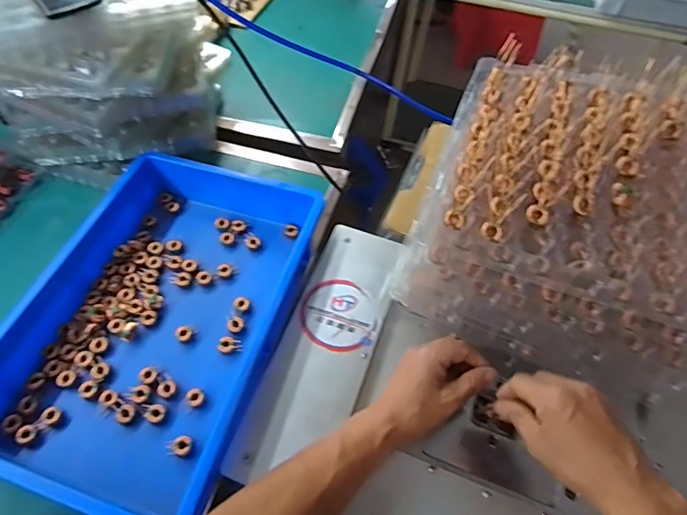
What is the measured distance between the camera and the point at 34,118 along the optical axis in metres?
0.642

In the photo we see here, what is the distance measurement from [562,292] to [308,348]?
0.273 meters

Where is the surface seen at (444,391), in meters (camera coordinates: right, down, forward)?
(0.099, 0.133, 0.463)

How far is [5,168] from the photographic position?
2.164ft

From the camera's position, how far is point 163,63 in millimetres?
625

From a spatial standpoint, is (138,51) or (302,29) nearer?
(138,51)

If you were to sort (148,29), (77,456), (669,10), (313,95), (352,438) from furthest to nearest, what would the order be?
(669,10)
(313,95)
(148,29)
(77,456)
(352,438)

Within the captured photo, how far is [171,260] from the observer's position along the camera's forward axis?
0.620 m

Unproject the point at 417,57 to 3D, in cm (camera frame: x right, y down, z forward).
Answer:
(29.0, -79.1, 180.0)

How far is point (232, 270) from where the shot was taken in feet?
2.031

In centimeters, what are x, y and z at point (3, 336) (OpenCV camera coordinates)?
(-37.9, 8.8, 47.8)

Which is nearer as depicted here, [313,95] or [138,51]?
[138,51]

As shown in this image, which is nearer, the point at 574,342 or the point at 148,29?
the point at 574,342

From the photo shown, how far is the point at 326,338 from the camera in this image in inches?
21.38

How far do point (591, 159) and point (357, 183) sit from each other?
50.80 inches

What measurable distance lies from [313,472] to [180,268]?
0.336 metres

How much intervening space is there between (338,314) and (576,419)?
27.2cm

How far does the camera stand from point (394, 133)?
1693 millimetres

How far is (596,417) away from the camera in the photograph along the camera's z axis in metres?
0.376

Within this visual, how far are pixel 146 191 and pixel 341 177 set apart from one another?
1.013ft

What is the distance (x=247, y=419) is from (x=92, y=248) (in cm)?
30.7

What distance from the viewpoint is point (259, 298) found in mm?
598

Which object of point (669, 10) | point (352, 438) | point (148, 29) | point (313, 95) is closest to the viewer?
point (352, 438)
